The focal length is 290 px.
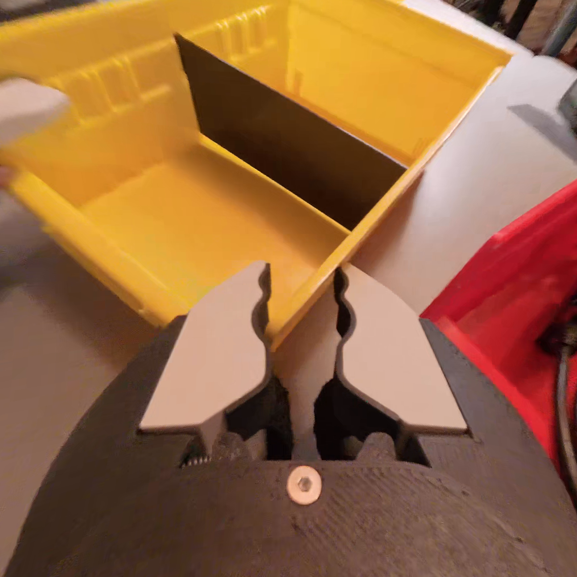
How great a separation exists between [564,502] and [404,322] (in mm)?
50

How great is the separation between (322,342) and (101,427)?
0.14m

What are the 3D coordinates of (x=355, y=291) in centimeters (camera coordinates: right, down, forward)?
(2.5, 0.1, 10.5)

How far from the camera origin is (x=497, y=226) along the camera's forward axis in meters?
0.25

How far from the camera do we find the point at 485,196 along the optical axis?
0.895ft

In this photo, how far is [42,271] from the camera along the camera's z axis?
0.21m

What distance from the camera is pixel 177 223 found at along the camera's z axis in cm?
23.2

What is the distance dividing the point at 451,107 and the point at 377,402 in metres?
0.28

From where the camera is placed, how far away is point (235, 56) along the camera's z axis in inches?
10.17

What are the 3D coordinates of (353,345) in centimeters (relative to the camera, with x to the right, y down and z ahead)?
(1.9, 1.6, 8.2)

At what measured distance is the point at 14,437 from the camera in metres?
0.16

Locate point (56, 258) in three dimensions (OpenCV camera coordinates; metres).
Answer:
(-0.165, -0.022, 0.220)

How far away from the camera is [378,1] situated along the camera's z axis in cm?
23.2

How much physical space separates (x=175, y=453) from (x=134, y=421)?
0.01 meters

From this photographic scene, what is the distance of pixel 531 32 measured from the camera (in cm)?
181.5

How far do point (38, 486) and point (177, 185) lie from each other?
21.1cm

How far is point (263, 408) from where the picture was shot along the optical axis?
0.244 ft
